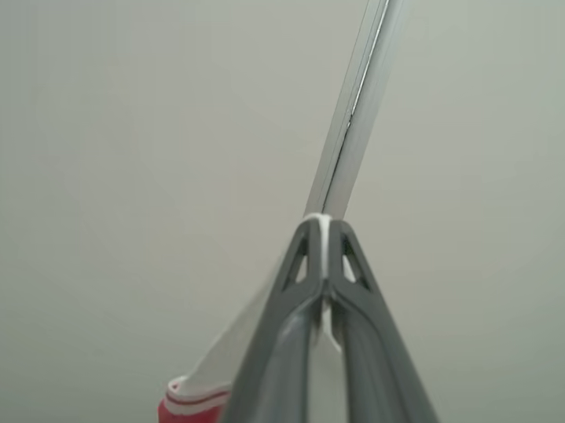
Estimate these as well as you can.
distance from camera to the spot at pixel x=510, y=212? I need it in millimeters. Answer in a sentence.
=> From where the picture was taken, the spot at pixel x=510, y=212 is about 741 millimeters away.
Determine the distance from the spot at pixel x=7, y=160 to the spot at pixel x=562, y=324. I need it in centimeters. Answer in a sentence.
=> Measured point to point, the spot at pixel x=7, y=160 and the spot at pixel x=562, y=324 are 108.9 centimeters apart.
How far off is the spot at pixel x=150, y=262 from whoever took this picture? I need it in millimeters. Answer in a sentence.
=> The depth of the spot at pixel x=150, y=262 is 599 millimeters.
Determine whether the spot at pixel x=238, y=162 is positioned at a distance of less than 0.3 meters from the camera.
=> No
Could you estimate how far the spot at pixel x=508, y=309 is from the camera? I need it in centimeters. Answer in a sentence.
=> The spot at pixel x=508, y=309 has a depth from the camera of 79.7 centimeters.
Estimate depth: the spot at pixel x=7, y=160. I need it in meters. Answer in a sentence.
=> The distance from the camera to the spot at pixel x=7, y=160 is 0.524 meters.
